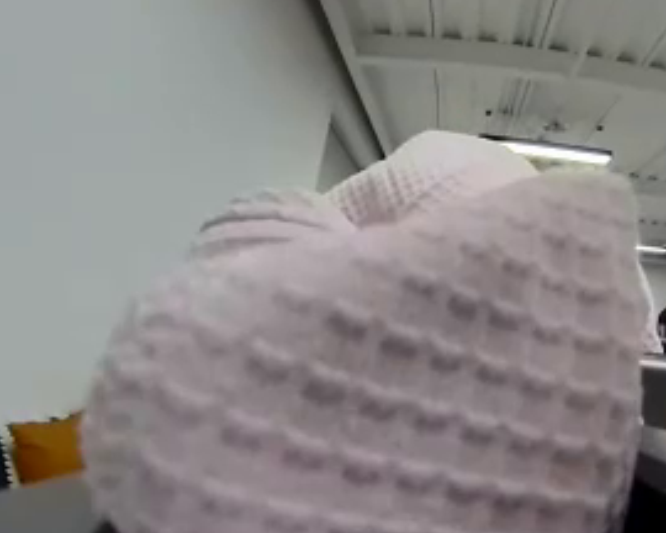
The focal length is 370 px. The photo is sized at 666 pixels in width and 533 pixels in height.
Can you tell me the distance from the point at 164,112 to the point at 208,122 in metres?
0.265

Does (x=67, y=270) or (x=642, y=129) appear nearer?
(x=67, y=270)

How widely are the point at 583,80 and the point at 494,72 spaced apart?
637 mm

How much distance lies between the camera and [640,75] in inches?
73.33

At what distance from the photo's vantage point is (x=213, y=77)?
4.922 ft

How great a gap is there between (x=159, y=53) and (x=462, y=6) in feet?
6.031

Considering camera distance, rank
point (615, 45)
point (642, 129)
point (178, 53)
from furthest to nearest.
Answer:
point (642, 129)
point (615, 45)
point (178, 53)

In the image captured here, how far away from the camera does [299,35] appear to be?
2.059m

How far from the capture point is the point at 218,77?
1.529 m

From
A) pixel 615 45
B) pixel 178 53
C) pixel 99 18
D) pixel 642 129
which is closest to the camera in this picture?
pixel 99 18

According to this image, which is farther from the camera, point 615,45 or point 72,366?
point 615,45

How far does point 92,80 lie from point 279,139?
1.228 metres

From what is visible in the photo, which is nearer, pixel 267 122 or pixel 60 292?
pixel 60 292

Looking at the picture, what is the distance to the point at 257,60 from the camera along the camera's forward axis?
1.759 metres

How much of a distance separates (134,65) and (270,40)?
0.912 meters

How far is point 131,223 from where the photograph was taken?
1293 millimetres

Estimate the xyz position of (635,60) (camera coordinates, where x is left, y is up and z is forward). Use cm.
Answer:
(-206.7, 145.8, 184.2)

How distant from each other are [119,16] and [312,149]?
1665mm

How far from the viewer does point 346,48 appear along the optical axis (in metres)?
2.356

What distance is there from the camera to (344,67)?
278.2cm

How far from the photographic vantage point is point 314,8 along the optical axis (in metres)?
2.126

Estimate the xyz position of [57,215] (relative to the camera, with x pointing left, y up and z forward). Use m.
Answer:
(0.828, 0.140, 1.014)

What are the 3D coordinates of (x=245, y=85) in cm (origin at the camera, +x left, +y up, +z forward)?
(45.1, 88.2, 172.0)
